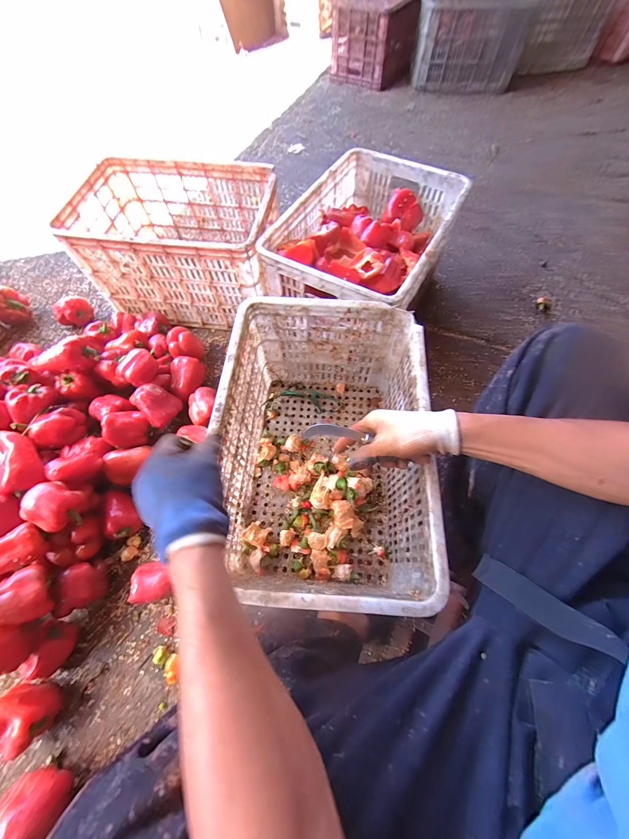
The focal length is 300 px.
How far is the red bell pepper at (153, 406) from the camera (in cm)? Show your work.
Endpoints: (139, 386), (172, 419)
Real size ≈ 10.8 cm
Size in pixels = √((172 - 139)² + (419 - 386)²) = 47 px
Distance from the camera = focal length × real size / size in pixels = 300 × 10.8 / 47 = 68.9 cm
